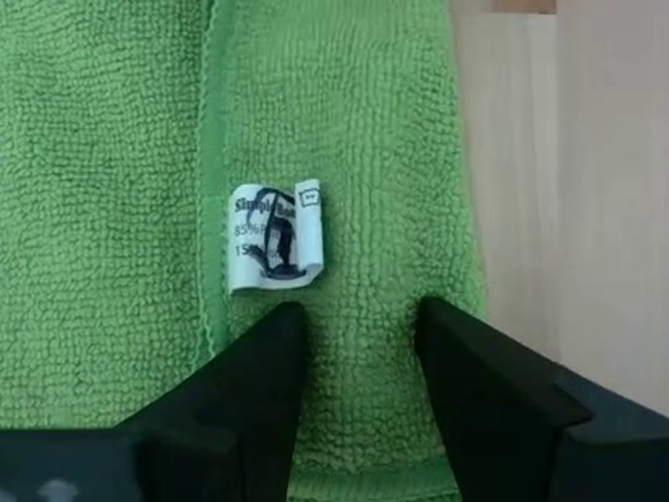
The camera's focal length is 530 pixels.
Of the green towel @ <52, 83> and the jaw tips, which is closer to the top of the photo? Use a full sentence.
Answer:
The green towel @ <52, 83> is nearer the top of the photo than the jaw tips.
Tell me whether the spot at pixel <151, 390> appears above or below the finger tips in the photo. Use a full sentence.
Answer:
In the photo, the spot at pixel <151, 390> is below the finger tips.
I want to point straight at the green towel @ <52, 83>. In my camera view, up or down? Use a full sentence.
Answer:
To be aimed dead at the green towel @ <52, 83>, I should move in my camera view up.
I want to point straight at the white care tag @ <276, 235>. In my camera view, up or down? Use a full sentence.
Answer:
To be aimed dead at the white care tag @ <276, 235>, I should move in my camera view up.
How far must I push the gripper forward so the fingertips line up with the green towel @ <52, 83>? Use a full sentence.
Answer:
Ignoring sideways offset, the green towel @ <52, 83> is ahead of the fingertips along the gripper's axis by 2.6 cm.
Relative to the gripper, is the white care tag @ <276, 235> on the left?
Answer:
yes
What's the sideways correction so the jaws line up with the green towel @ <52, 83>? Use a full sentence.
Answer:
The left/right displacement of the green towel @ <52, 83> relative to the tool tip is 6.9 cm left.
